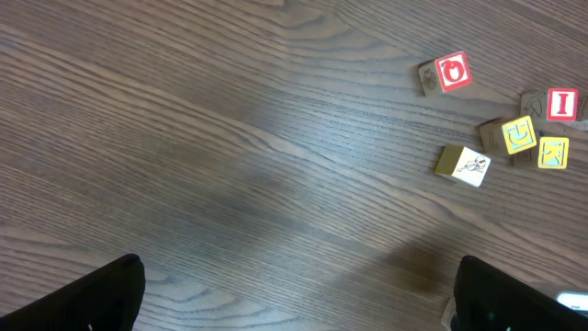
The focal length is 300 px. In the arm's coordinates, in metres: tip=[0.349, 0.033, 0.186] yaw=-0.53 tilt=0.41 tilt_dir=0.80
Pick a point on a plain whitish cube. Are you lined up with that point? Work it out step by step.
Plain whitish cube: at (464, 165)
Where the gripper would land: (272, 190)
Offset right in the picture ≈ 0.174 m
Offset up in the picture ≈ 0.027 m
Picture right, in the arm's axes = (cos(yaw), sin(yaw)) = (cos(-0.53), sin(-0.53)) = (0.863, -0.506)
Picture up, in the arm's axes = (-sin(yaw), cos(yaw)) = (0.506, 0.863)
Move = offset right * picture right + offset up * picture up = 0.174 * (0.863, -0.506) + 0.027 * (0.506, 0.863) = (0.164, -0.065) m
New position = tip + move = (0.349, 0.033) + (0.164, -0.065) = (0.513, -0.032) m
Distance to move = sqrt(0.164^2 + (-0.065)^2) = 0.176 m
Lined up (within 0.02 m)? 0.176 >= 0.02, so no
